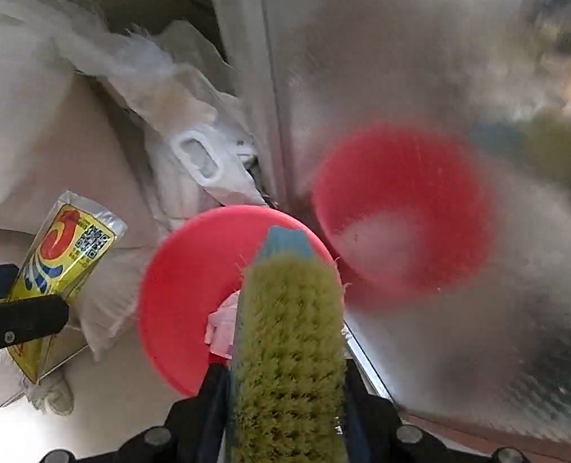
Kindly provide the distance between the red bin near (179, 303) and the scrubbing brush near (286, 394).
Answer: About 14.7 in.
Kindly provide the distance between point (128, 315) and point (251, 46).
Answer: About 15.8 in.
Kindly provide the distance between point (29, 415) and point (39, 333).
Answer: About 28.0 in.
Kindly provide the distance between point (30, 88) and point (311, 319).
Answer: About 11.5 in.
